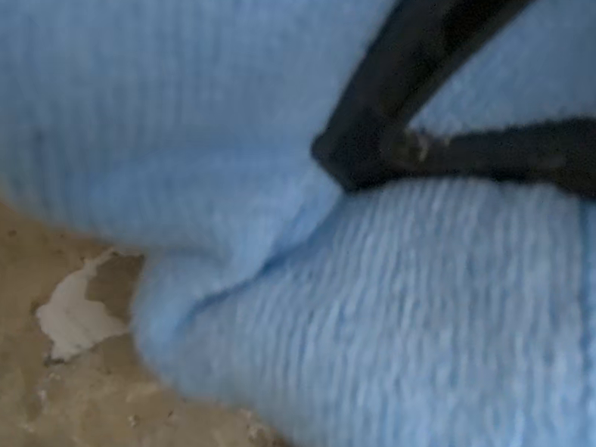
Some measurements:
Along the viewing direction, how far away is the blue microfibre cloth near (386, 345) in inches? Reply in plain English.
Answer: Approximately 2.5 in.
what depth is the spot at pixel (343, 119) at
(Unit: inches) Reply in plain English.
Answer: I'd estimate 3.0 in.
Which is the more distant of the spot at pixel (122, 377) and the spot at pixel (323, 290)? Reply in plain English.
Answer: The spot at pixel (122, 377), I'd say.
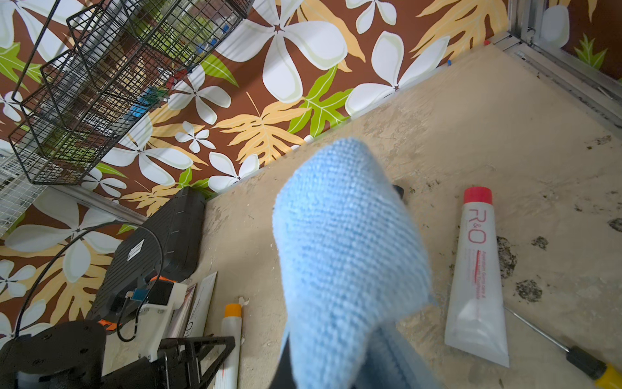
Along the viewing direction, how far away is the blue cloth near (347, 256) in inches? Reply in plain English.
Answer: Approximately 2.3 in.
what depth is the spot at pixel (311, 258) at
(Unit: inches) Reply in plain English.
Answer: I'd estimate 2.4 in.
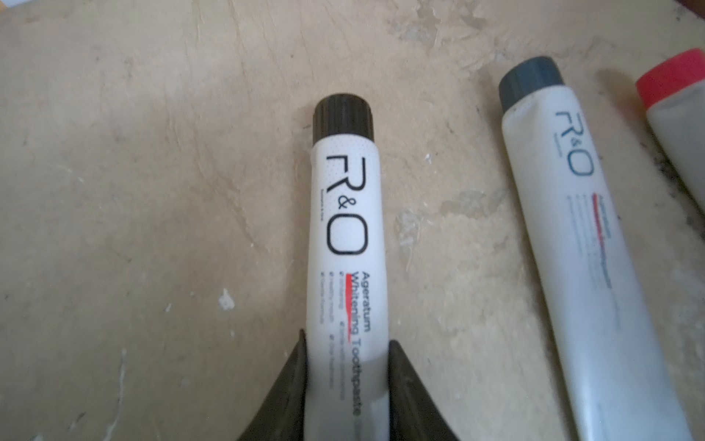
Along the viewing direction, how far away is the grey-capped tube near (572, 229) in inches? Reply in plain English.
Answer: Approximately 4.2 in.
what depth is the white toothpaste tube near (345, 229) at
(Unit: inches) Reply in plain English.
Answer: I'd estimate 3.5 in.
